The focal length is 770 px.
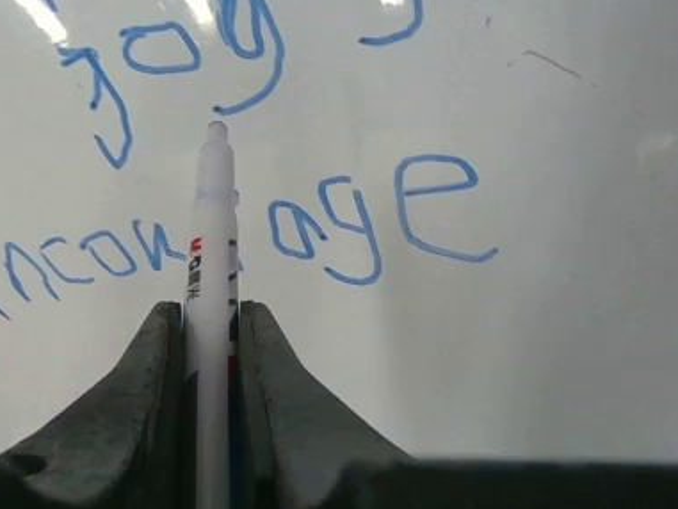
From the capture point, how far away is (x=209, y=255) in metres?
0.135

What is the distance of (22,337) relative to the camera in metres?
0.369

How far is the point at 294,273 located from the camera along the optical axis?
1.051 feet

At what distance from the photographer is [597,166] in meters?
0.277

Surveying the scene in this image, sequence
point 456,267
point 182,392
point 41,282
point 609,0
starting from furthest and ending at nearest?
point 41,282 → point 456,267 → point 609,0 → point 182,392

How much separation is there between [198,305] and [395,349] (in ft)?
0.707

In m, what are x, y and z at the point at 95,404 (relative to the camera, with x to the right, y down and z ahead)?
(-0.028, 0.017, 0.086)

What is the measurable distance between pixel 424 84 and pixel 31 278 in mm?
203

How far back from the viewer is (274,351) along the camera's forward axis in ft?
0.358

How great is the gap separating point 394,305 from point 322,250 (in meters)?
0.037

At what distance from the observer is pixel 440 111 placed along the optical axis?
0.895ft

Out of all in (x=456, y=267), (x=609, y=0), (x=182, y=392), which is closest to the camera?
(x=182, y=392)

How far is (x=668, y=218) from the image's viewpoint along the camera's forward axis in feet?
0.932

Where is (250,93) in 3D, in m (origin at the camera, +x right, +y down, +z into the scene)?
(-0.033, -0.059, 0.279)

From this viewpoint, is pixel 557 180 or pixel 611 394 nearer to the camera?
pixel 557 180

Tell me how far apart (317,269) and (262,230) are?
0.028 meters

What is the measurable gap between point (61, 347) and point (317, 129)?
0.593ft

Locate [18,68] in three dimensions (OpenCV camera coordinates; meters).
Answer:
(-0.127, -0.074, 0.288)

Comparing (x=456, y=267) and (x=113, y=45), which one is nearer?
(x=113, y=45)

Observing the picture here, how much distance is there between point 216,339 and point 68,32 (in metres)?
0.205

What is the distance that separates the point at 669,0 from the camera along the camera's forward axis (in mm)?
245

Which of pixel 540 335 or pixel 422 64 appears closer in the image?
pixel 422 64

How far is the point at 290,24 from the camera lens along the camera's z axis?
0.859 feet
